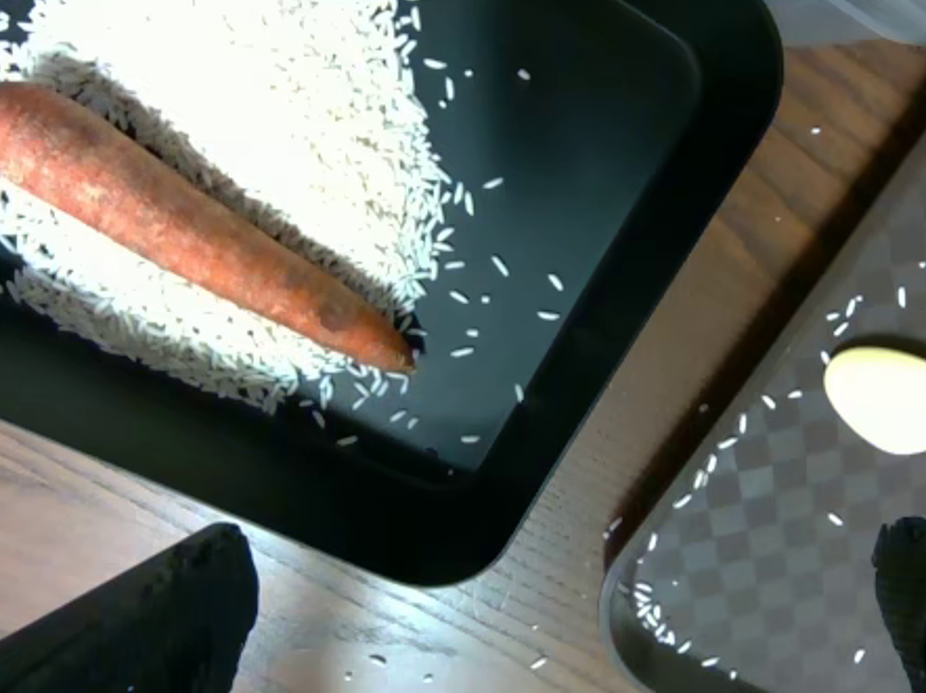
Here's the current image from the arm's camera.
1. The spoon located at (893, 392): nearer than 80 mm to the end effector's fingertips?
No.
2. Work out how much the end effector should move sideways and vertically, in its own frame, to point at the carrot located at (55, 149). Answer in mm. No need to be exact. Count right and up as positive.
[-126, 36]
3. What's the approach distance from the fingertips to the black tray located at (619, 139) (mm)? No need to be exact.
138
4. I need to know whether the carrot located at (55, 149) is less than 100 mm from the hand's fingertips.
No.
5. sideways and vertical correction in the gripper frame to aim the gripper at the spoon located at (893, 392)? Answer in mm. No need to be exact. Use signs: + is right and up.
[117, -55]
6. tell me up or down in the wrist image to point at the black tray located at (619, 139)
up
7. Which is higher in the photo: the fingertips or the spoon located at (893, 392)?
The spoon located at (893, 392).
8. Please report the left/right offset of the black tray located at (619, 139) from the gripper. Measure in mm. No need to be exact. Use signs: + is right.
18
